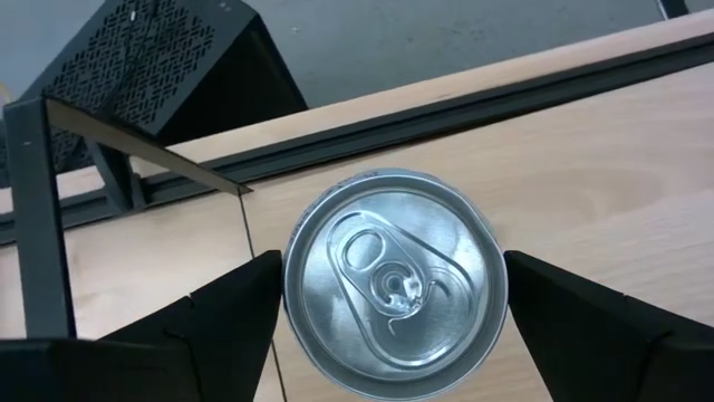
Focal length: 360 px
sensor-to-point at (521,360) distance: 19.5 centimeters
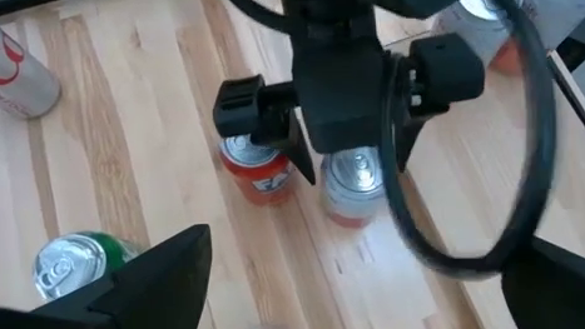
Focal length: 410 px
sensor-to-point at (75,146) distance: 48.6 centimeters
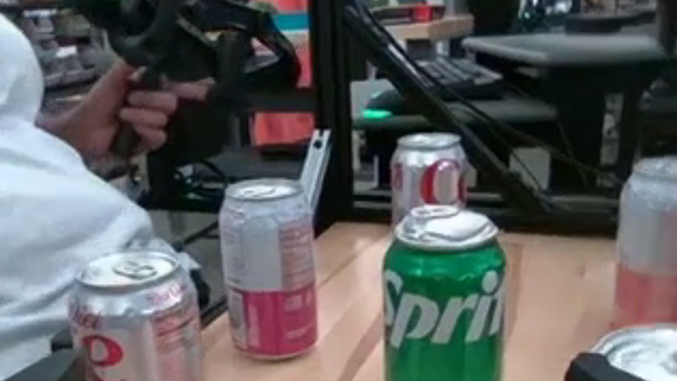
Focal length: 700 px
sensor-to-point at (373,215) distance: 82.6 centimeters
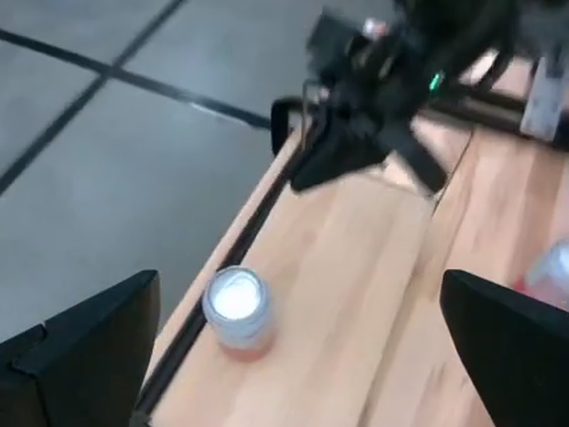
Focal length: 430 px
sensor-to-point at (145,60) distance: 201.6 centimeters
